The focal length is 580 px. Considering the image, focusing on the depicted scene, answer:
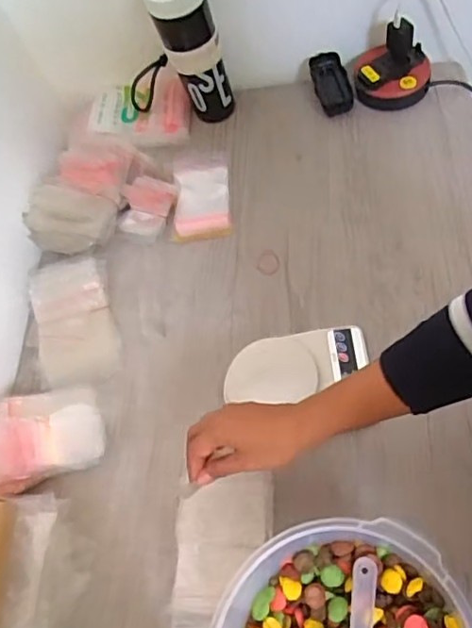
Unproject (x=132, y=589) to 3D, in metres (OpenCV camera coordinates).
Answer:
(-0.111, 0.304, 0.658)

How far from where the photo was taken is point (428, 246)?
2.600 feet

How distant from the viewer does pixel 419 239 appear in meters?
0.799

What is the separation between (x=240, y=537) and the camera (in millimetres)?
656

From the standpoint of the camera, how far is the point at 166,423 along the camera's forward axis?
2.438 feet

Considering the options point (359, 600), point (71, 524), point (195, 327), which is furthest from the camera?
point (195, 327)

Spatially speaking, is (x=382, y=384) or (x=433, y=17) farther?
(x=433, y=17)

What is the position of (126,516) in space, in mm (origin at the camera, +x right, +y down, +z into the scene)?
(-125, 238, 703)

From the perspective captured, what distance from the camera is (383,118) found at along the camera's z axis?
0.884m

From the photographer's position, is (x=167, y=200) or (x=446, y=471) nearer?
(x=446, y=471)

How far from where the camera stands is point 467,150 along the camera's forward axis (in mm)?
857

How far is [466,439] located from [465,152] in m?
0.458

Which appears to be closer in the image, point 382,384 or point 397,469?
point 382,384

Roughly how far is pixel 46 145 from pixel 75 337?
0.422 meters

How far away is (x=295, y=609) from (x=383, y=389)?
20.8cm

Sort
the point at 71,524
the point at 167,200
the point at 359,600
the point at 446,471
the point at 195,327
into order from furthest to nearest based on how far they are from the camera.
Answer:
the point at 167,200
the point at 195,327
the point at 71,524
the point at 446,471
the point at 359,600

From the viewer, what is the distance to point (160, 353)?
789 millimetres

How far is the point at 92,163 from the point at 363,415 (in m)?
0.566

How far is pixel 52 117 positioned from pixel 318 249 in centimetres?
54.2

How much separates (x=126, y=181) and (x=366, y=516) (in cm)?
56.8

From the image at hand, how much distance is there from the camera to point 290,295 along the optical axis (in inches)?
31.11

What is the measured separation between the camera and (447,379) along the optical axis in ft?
1.705

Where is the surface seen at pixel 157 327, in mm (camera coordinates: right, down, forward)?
(-104, 18, 808)
